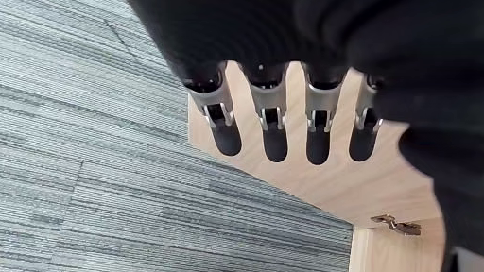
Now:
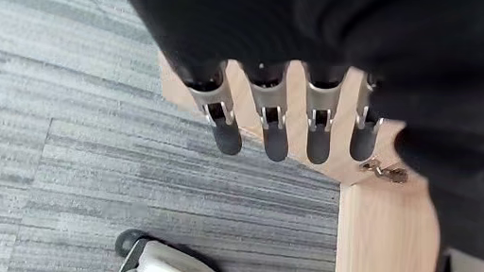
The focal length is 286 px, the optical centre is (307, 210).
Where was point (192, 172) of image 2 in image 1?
[212, 212]
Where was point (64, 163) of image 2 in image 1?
[93, 204]
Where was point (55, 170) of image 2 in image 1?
[84, 211]
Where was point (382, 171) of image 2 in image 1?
[396, 225]
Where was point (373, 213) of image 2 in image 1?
[385, 257]
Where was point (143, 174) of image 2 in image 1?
[165, 214]
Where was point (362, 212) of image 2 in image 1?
[374, 256]
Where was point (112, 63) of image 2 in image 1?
[140, 106]
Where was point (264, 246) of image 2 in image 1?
out of view
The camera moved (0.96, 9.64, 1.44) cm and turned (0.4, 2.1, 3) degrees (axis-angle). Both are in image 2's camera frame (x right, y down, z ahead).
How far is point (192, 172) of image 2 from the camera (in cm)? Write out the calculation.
Same point in image 1: (212, 212)
Lens distortion: small
Without the rotation = (212, 212) rotated by (-0.4, -2.1, -3) degrees = (200, 219)
Disparity in y = 219 - 172 = 47 px
Pixels from centre = 219 - 210 = 9 px
Depth = (focal length * move down - pixels from centre * move ahead) / disparity = (286 * 9.64 - 9 * 1.44) / 47 = (2757.04 - 12.96) / 47 = 2744.08 / 47 = 58.4 cm
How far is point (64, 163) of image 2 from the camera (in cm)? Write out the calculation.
Same point in image 1: (93, 204)
Lens distortion: small
Without the rotation = (93, 204) rotated by (-0.4, -2.1, -3) degrees = (76, 218)
Disparity in y = 218 - 163 = 55 px
Pixels from centre = 218 - 210 = 8 px
Depth = (focal length * move down - pixels from centre * move ahead) / disparity = (286 * 9.64 - 8 * 1.44) / 55 = (2757.04 - 11.52) / 55 = 2745.52 / 55 = 49.9 cm
